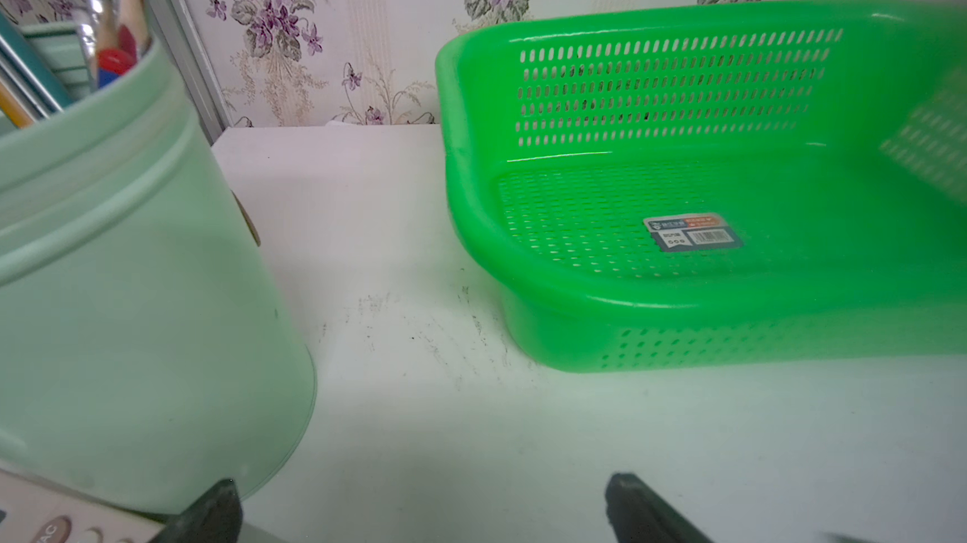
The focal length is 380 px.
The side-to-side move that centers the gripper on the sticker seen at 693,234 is 188 mm to the right.
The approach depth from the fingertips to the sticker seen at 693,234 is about 188 mm.
